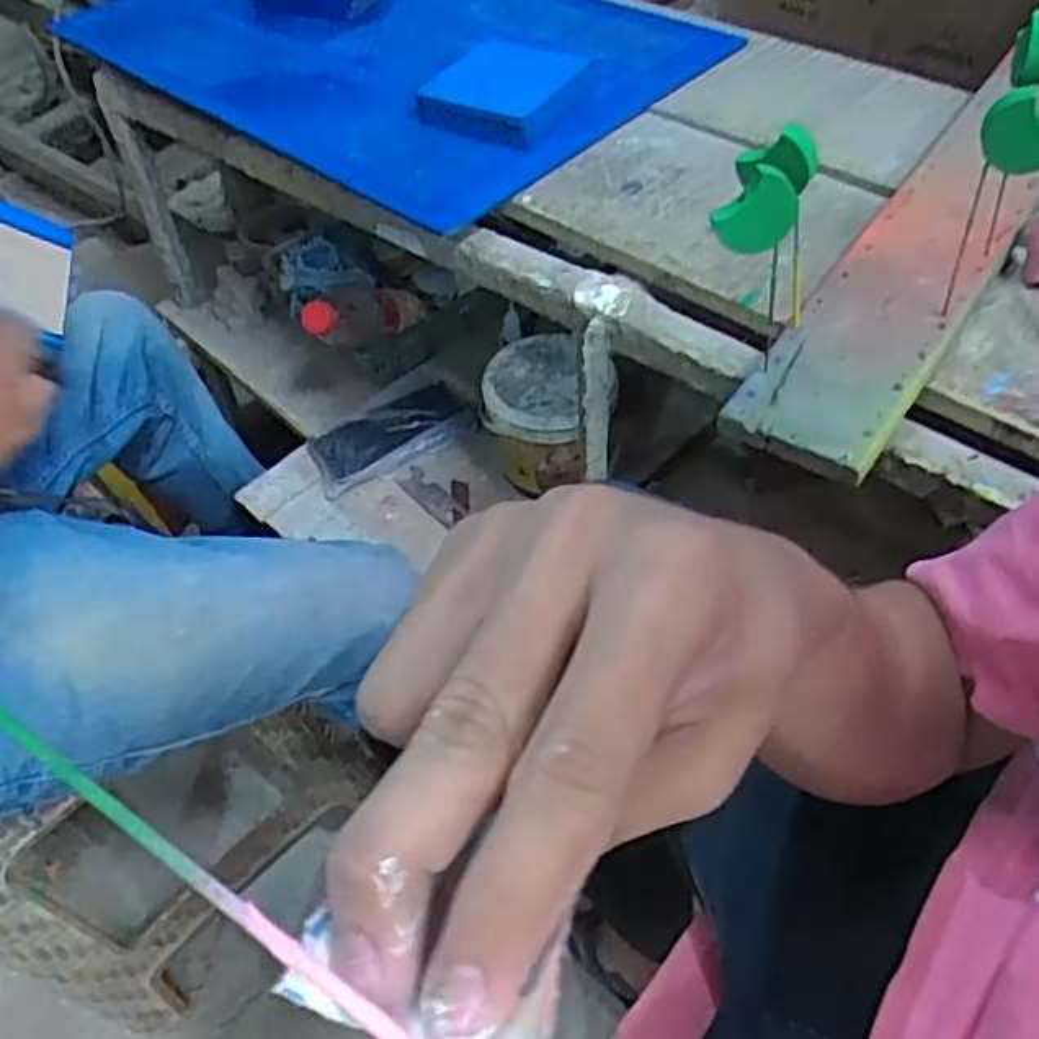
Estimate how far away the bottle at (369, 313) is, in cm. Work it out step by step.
Edges: (304, 330), (419, 299)
Physical size ≈ 12.8 cm
Size in the image = sqrt((419 - 304)^2 + (330 - 299)^2) = 119 px
Focal length ≈ 940 px
Depth = focal length * physical size / size in the image = 940 * 12.8 / 119 = 101.1 cm
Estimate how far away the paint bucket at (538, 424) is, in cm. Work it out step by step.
Edges: (526, 337), (536, 496)
Physical size ≈ 16.0 cm
Size in the image = sqrt((536 - 526)^2 + (496 - 337)^2) = 159 px
Depth = focal length * physical size / size in the image = 940 * 16.0 / 159 = 94.6 cm
